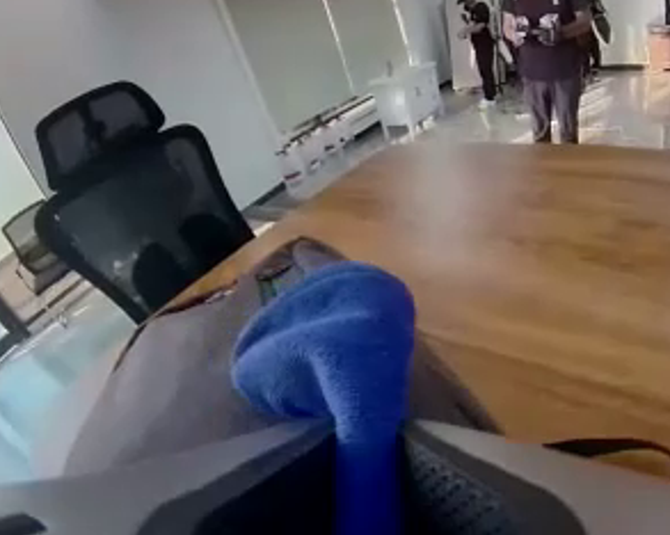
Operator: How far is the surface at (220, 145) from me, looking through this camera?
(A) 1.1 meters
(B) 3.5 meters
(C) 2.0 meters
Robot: B
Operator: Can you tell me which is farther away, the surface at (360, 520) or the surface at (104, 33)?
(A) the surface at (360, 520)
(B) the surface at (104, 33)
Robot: B
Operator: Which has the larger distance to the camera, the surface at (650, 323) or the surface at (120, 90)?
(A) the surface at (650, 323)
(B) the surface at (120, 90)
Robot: B
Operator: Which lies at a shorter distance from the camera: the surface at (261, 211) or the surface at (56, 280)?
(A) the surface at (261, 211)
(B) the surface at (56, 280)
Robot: B
